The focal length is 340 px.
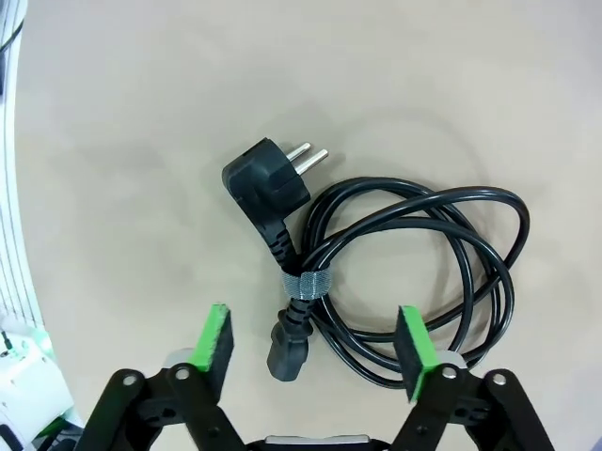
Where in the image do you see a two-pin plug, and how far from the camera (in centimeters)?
(268,179), 14.6 centimeters

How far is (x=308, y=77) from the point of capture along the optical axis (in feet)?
0.525

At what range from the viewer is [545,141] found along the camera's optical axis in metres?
0.154

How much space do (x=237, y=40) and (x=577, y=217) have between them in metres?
0.225

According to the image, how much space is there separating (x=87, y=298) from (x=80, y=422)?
1.638ft

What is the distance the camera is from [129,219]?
19.5cm

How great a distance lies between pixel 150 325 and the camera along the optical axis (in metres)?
0.218

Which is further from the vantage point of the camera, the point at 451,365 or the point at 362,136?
the point at 362,136

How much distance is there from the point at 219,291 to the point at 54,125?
16.4 centimetres

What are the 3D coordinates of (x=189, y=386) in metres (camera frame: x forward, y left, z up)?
(0.090, 0.033, -0.046)

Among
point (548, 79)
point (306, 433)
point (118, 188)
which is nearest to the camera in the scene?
point (548, 79)

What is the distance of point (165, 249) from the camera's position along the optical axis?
0.198 m

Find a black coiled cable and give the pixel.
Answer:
(414, 255)

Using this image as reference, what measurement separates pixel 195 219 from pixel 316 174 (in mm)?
74

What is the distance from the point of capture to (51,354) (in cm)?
43.7

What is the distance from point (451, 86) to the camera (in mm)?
153

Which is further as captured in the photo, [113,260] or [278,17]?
[113,260]

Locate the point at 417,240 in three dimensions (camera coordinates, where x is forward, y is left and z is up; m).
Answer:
(0.180, -0.062, -0.004)

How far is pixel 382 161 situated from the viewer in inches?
6.66
